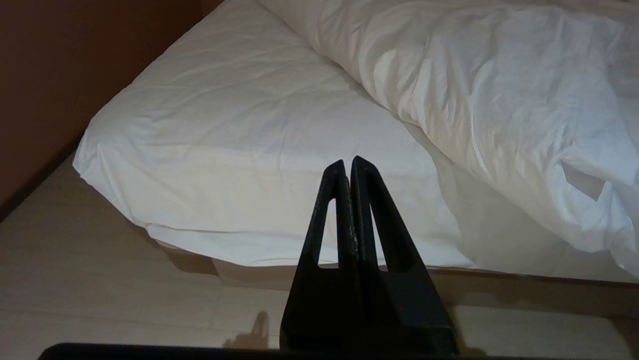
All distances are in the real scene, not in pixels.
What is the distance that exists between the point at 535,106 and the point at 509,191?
0.108m

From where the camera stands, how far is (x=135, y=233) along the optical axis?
3.516 feet

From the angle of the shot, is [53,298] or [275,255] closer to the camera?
[275,255]

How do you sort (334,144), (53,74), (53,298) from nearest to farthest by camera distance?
1. (334,144)
2. (53,298)
3. (53,74)

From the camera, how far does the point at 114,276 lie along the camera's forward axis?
0.973 metres

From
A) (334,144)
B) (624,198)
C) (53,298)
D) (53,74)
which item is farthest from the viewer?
(53,74)

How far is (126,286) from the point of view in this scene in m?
0.949

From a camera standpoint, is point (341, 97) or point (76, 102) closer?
point (341, 97)

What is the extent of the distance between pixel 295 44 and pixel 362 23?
23.3cm

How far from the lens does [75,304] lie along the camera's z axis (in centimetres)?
91.8

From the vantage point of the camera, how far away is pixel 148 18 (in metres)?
1.760

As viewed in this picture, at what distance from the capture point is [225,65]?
725mm

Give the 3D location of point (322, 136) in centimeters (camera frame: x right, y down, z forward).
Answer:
(0.1, -8.0, 55.4)

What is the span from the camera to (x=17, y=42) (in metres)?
1.145

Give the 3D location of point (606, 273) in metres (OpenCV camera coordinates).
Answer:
(0.506, 0.161, 0.577)

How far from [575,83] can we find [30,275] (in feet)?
4.596

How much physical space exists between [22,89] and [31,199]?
15.96 inches

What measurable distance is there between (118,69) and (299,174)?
1540 mm

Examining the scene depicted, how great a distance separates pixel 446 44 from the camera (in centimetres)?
50.5

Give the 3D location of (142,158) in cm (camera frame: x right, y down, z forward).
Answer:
(-32.8, -4.6, 58.8)

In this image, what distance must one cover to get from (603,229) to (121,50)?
195.0 centimetres

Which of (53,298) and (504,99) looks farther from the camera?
(53,298)

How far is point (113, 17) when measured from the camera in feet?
5.025
